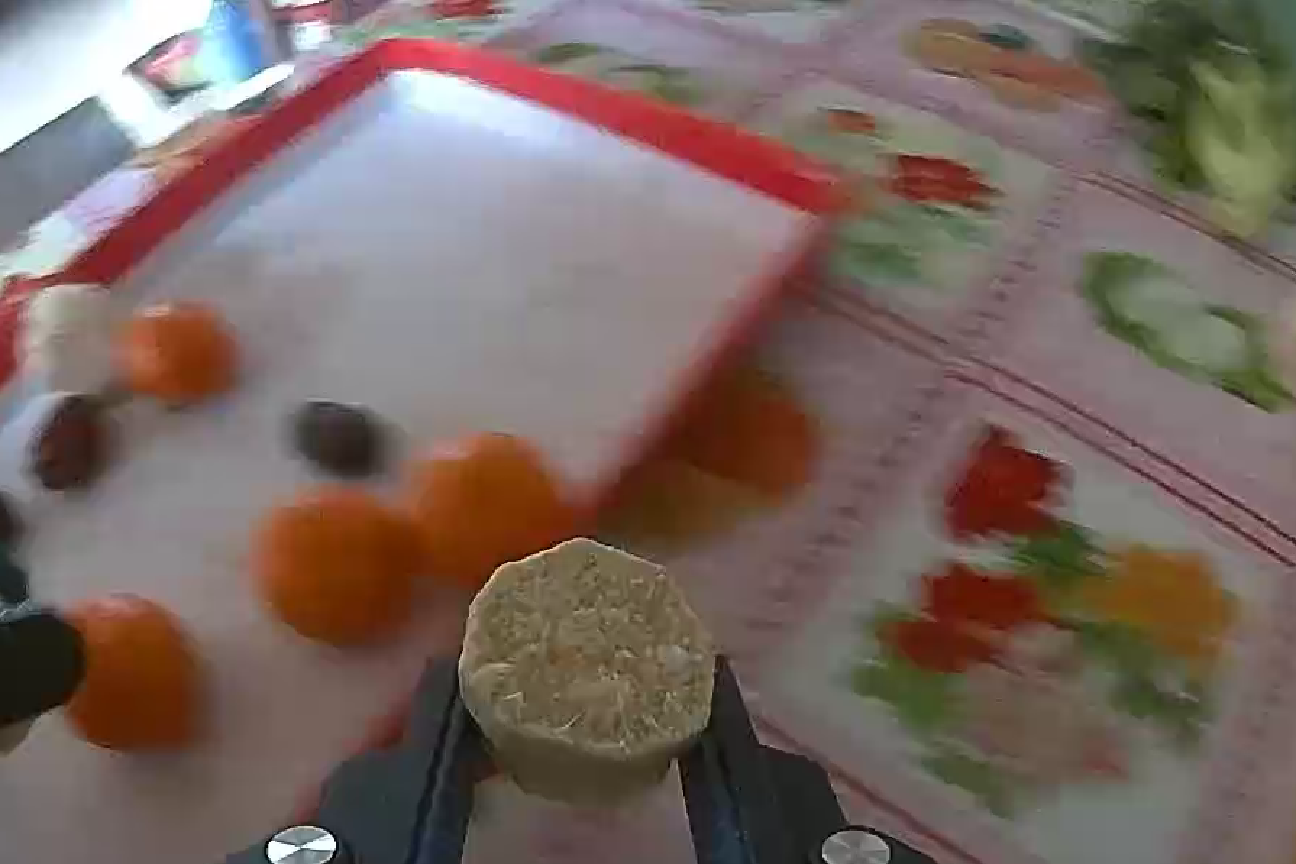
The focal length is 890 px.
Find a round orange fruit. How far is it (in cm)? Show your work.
Position in the image: (336, 583)
Edge pixels: (272, 513), (409, 620)
Span in the image = √((409 − 272)² + (620 − 513)²) = 174 px
True span ≈ 3.9 cm
Depth = focal length × true span ÷ span in the image = 890 × 3.9 ÷ 174 = 19.9 cm
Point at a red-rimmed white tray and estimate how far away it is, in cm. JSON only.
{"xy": [550, 236], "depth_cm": 28.3}
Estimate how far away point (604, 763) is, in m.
0.091
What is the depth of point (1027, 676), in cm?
17.9
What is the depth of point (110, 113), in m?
1.010
